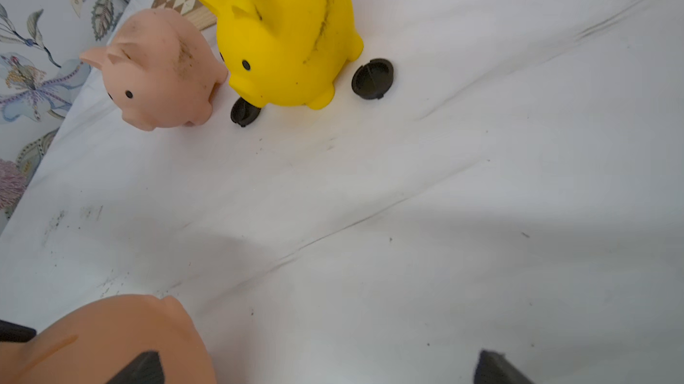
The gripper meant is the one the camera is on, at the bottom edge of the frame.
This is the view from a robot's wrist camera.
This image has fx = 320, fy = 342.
### would 4 inches of forward travel leave the gripper short of the yellow piggy bank at pixel 289,40
Yes

### Does the hand's line of travel pass the yellow piggy bank at pixel 289,40 at a distance of 1.7 inches or less?
No

### What is the projected distance from the fingertips to the peach piggy bank at pixel 163,72 along the approach direction in inches?
About 10.1 inches.

### Need the vertical delta between the gripper's pointing axis and the peach piggy bank at pixel 163,72 in end-effector coordinates. I need it in inches.
Shift 1.7 inches up to line up.

### Is the peach piggy bank at pixel 163,72 sitting left or right of the fingertips?
Left, judging by the image.

